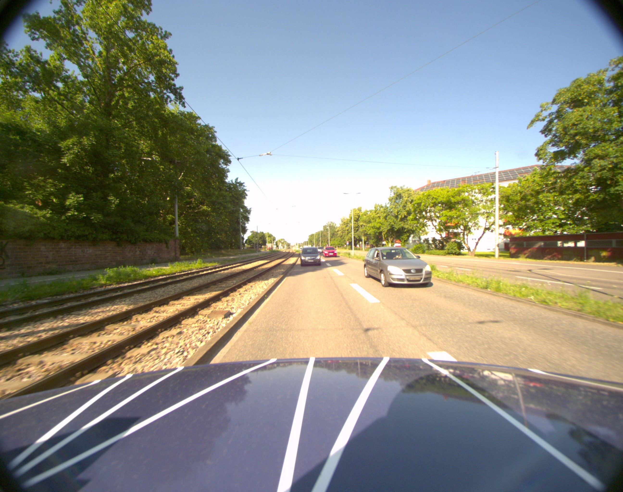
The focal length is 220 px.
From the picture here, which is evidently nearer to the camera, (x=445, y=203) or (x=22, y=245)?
(x=22, y=245)

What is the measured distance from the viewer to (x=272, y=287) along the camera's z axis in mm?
8652

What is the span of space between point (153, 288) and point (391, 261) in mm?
10155

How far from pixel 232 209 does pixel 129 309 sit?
79.8ft

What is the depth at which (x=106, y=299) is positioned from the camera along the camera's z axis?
7639 mm

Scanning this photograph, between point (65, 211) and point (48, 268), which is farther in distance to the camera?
point (65, 211)

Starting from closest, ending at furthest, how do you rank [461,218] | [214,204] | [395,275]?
[395,275], [461,218], [214,204]

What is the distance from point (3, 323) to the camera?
5122mm

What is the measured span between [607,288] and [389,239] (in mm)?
45010

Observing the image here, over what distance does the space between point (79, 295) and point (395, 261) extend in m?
12.0

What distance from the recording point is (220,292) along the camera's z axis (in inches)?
322

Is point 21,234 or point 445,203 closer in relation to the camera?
point 21,234

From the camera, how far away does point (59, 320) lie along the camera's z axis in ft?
16.4

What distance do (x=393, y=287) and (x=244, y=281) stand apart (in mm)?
6980

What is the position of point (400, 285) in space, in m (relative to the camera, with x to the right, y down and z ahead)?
(3.54, 1.47, 8.79)

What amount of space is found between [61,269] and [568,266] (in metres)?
30.2

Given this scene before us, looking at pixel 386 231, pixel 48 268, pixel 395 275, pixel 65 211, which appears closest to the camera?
pixel 395 275

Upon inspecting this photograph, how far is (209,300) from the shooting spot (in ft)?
23.3

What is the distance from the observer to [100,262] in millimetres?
14907

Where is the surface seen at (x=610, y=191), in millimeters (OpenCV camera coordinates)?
(17378, -3328, 12772)

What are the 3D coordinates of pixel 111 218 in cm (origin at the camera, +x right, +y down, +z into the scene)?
(-1341, -202, 1455)

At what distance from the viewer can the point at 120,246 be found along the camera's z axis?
1618 cm

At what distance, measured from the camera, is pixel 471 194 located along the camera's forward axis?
935 inches
